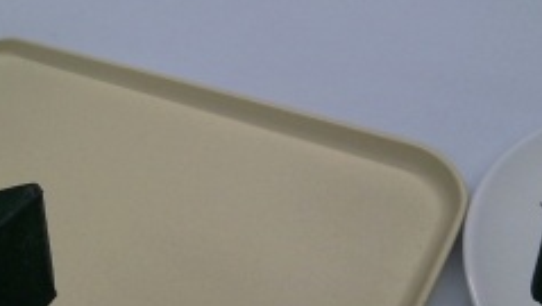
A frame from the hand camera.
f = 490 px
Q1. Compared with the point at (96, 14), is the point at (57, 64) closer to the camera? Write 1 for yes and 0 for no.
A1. 1

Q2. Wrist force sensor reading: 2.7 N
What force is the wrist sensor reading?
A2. 2.7 N

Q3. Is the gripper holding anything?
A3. No, the gripper doesn't appear to be holding anything.

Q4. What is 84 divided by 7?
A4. 84 divided by 7 is 12.

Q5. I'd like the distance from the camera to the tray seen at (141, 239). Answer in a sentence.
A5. The depth is 231 mm.

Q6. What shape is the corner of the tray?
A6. The corner of the tray is rounded.

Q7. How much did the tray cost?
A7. I can't tell the tray's price from a photo.

